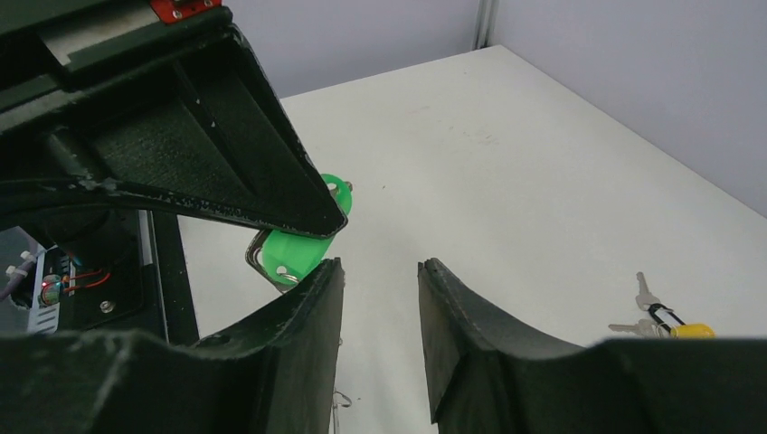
Would taping a card over the right half of the image leave the key at pixel (646, 325) mostly uncovered?
Answer: no
On a round trip from its current spot to the key at pixel (646, 325) and back, does the gripper's return leg head left in the camera view?
Answer: yes
To make the green tag at pixel (291, 252) as far from the camera as the key at pixel (646, 325), which way would the green tag at pixel (291, 252) need to move, toward the camera or away from the camera?
Answer: away from the camera
